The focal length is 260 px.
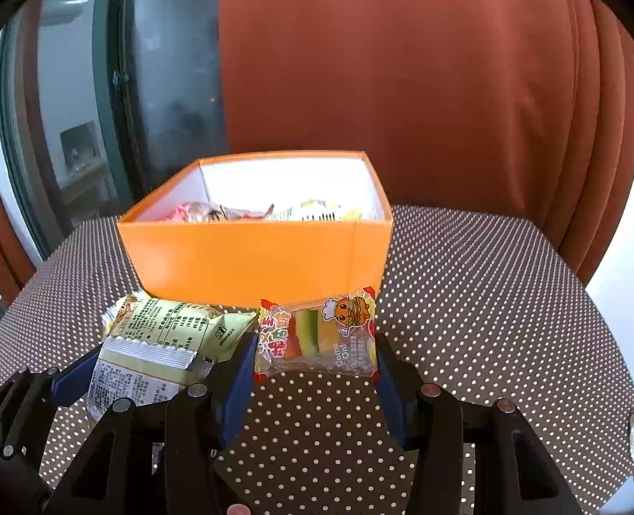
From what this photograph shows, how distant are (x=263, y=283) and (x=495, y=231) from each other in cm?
43.1

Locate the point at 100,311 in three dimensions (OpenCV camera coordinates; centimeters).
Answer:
(-29.7, 7.0, 26.9)

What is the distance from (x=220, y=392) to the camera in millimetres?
73

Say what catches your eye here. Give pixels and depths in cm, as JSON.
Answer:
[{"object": "burger candy", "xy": [320, 339], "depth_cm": 11.4}, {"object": "dotted table", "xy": [487, 300], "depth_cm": 28.7}]

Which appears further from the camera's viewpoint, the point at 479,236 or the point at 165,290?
the point at 479,236

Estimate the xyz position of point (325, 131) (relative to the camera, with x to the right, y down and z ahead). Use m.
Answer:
(0.015, -0.210, 0.409)

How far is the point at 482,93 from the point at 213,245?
48.5 cm

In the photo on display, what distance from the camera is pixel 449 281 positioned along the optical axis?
0.317 meters

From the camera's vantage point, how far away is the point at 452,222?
438mm

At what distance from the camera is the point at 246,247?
8.98 inches

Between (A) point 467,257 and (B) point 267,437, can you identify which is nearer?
(B) point 267,437

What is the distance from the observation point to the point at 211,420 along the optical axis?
0.064m

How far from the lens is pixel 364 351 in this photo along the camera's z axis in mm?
108

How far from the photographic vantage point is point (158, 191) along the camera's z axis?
0.968ft

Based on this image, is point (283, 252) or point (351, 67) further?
point (351, 67)

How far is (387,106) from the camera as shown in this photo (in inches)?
14.74

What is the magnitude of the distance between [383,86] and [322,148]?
15.1 cm

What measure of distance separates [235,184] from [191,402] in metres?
0.411
